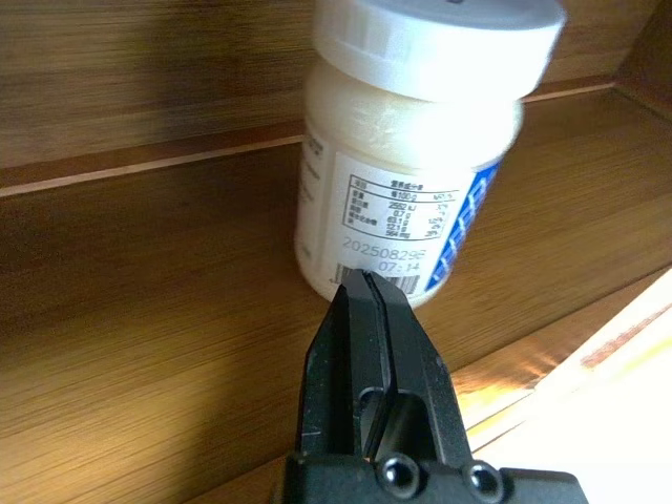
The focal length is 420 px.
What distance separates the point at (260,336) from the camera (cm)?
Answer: That's 15.0 cm.
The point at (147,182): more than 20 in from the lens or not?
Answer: no
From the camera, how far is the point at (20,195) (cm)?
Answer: Looks like 19.2 cm.
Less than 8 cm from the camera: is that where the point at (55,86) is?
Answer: no
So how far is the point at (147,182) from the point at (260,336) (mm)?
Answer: That's roughly 111 mm.
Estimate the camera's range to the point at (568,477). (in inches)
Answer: Approximately 2.5 in.
